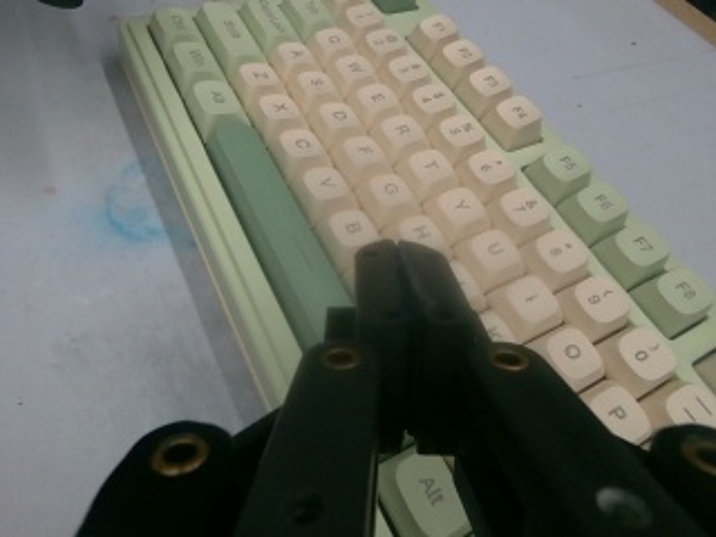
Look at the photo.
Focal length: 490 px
- camera-to-surface at (462, 247) distance: 0.153 m
- the surface at (260, 50) depth estimate: 0.195 m
- camera range gap the green space bar at (276, 211) over the surface at (437, 352): 0.070 m
- the surface at (361, 195) depth value: 0.159 m
- depth of the surface at (453, 184): 0.166 m
- the surface at (327, 377) distance to camera: 0.068 m
- the surface at (280, 435) observed depth: 0.058 m
- line length the green space bar at (276, 211) to the surface at (453, 184): 0.061 m
